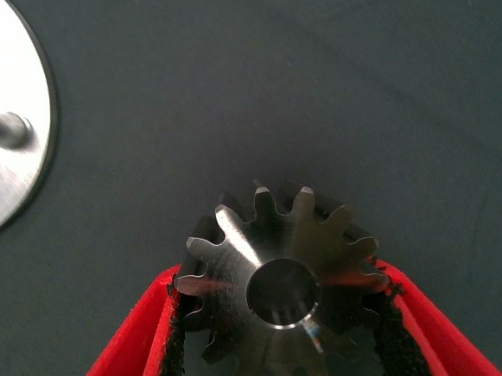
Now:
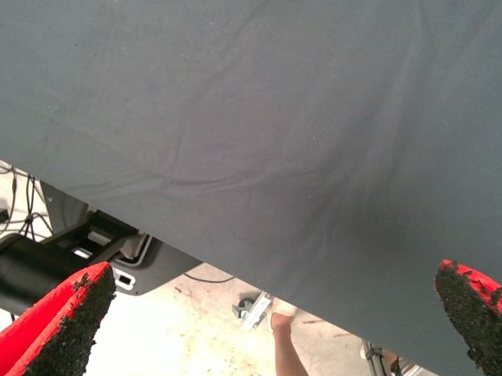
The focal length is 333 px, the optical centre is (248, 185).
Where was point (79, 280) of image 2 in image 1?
on the gripper
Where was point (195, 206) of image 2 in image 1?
out of view
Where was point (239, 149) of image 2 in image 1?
out of view
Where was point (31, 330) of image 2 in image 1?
on the gripper
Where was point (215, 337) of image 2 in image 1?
out of view
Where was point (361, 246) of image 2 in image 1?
out of view
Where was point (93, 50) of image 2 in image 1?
out of view
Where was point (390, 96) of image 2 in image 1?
out of view
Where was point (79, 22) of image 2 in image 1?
out of view
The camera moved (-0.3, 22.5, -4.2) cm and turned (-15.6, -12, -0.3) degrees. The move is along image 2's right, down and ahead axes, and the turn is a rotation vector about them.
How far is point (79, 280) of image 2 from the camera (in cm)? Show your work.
Match in image 1: it moves with the camera, so can't triangulate
Estimated depth ≈ 8.2 cm
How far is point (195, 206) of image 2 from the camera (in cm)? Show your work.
Match in image 1: out of view, so can't triangulate
Estimated depth ≈ 33.7 cm
